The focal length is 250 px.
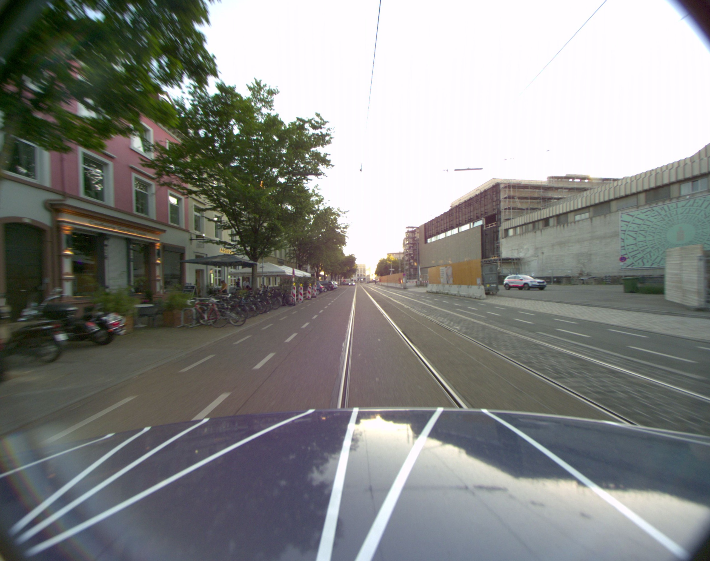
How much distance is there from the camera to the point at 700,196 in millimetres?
22568

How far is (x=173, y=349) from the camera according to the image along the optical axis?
661 centimetres

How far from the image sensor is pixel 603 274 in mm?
30292

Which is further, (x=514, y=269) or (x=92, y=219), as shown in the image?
(x=514, y=269)

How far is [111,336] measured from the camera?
6165 mm

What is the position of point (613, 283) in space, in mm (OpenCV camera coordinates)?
(27906, -16, 27036)

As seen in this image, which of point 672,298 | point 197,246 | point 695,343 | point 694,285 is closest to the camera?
point 695,343

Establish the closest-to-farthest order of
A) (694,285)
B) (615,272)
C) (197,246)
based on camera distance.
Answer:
1. (694,285)
2. (197,246)
3. (615,272)

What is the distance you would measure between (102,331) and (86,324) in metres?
0.37

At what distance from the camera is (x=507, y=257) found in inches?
1636

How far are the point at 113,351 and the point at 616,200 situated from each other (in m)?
44.6

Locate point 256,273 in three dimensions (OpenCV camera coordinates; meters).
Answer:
(-6.09, -0.60, 15.17)

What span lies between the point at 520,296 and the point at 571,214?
81.8 ft

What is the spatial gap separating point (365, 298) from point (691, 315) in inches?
688

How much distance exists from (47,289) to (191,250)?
785 cm

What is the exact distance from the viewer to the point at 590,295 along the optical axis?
54.9 ft

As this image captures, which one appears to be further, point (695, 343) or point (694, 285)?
point (694, 285)

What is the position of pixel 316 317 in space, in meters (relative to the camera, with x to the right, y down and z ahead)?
(-1.91, 1.62, 11.98)

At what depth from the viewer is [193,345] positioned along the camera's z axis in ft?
23.2

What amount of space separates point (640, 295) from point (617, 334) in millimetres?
12868

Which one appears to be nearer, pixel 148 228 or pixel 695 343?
pixel 695 343

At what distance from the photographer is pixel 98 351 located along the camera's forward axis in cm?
623

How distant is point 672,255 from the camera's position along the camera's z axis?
11566 millimetres
